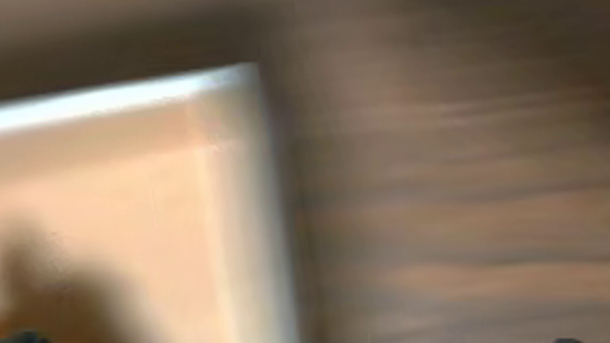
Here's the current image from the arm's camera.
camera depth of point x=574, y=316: 294 millimeters
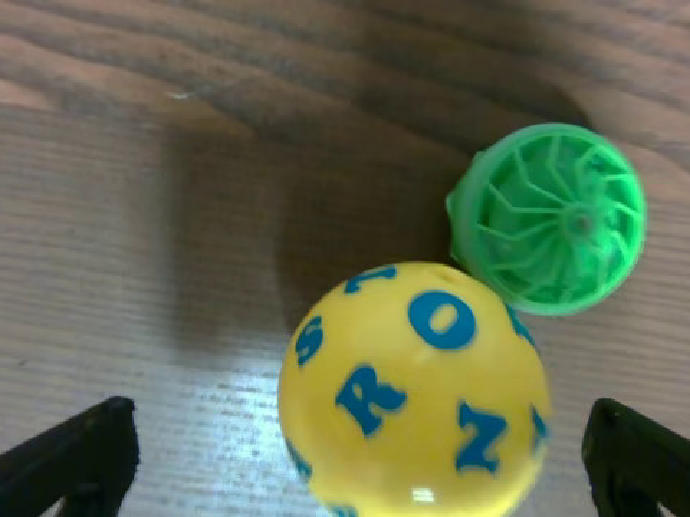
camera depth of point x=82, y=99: 141 millimeters
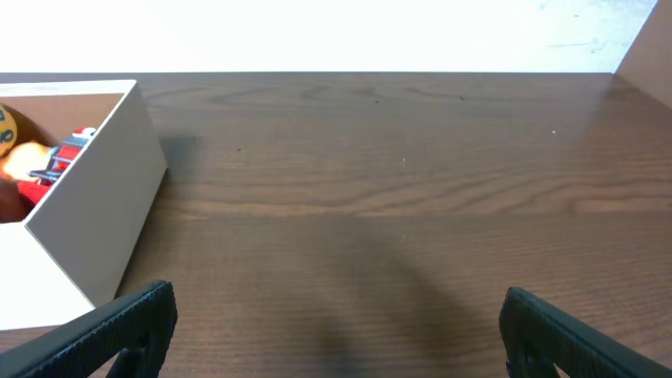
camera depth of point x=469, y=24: 542 millimeters
